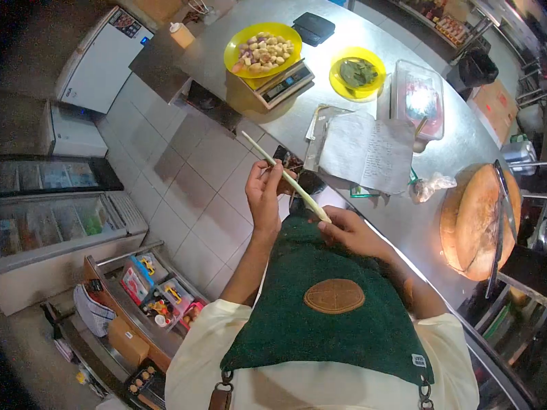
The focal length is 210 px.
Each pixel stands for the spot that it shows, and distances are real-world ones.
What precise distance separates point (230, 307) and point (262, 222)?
188 millimetres

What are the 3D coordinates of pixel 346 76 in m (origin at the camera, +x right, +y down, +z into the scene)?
(0.212, -0.387, 0.512)

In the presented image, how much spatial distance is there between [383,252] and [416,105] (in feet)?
1.37

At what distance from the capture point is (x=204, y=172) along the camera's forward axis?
60.91 inches

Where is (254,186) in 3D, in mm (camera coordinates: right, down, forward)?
(-36, -36, 392)

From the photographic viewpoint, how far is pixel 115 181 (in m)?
1.81

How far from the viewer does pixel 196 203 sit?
63.75 inches

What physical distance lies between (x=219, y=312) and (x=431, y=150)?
0.73 metres

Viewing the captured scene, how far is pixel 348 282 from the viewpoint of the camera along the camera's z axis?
0.29m

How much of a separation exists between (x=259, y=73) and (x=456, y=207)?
2.152 ft

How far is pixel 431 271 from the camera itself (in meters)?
0.55

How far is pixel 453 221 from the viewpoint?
0.43m

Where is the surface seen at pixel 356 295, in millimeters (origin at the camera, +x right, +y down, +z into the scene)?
(111, 124, 248)

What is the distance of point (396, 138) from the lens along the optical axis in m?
0.46

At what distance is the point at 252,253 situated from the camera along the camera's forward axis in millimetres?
382

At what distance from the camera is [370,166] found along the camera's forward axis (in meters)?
0.53

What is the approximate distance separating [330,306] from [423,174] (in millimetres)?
499
